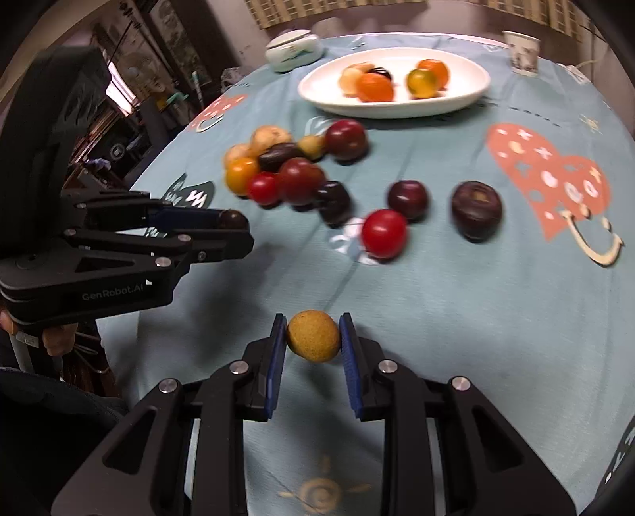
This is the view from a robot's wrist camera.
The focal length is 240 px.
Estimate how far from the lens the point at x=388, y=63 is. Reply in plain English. The point at x=388, y=63 appears at a camera distance of 0.290 metres.
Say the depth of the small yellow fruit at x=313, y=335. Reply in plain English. The range from the camera to the small yellow fruit at x=313, y=335 is 0.104 metres.
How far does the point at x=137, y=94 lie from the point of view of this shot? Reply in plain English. The scene depth at the point at x=137, y=94 is 1.846 metres.
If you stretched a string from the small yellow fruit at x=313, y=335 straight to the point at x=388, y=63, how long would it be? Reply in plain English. Straight-line distance, the small yellow fruit at x=313, y=335 to the point at x=388, y=63: 0.419 metres.
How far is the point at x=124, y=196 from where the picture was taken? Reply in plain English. From where the picture was taken, the point at x=124, y=196 is about 0.120 metres away.
